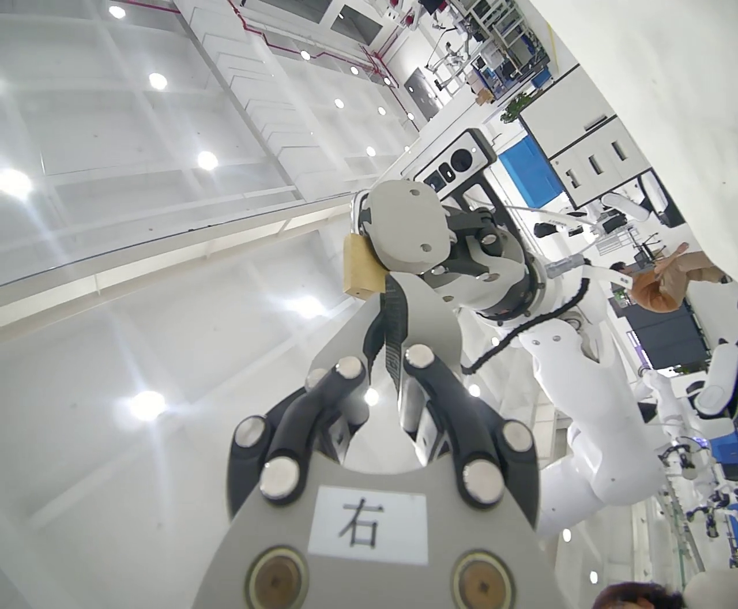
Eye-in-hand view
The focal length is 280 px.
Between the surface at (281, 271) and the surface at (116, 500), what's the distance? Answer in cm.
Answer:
248.6
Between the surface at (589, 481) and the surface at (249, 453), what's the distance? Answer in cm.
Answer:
50.4
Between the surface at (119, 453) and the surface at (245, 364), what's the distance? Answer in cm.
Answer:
113.2
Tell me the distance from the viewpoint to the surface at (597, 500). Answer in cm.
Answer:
35.8
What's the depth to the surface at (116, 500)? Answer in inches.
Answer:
66.8
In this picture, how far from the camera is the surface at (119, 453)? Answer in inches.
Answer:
71.6
